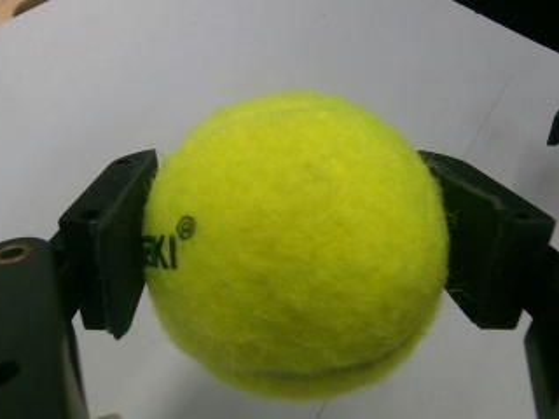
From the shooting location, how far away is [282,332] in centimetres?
7.2

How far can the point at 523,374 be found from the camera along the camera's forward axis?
0.635 ft

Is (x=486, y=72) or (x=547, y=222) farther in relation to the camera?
(x=486, y=72)

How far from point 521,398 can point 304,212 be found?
0.19 metres

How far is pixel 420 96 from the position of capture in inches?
11.13

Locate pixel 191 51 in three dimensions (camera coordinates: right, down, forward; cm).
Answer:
(-6.2, -11.1, 26.3)

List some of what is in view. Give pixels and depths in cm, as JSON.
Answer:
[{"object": "ball", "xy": [296, 243], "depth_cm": 7.0}]

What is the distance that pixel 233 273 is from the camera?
0.07 meters

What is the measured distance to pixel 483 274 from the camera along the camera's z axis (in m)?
0.09

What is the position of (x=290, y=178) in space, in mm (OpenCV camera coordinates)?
(2, -6, 72)

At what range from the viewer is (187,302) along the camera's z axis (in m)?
0.08

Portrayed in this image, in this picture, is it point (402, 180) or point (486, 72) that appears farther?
point (486, 72)

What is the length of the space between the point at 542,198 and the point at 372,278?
9.48 inches

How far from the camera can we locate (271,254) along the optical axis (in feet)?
0.23

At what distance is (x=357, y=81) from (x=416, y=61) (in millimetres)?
60

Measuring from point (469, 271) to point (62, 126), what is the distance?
0.22 metres

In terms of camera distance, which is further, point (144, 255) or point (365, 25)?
point (365, 25)

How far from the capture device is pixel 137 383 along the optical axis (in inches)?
6.22
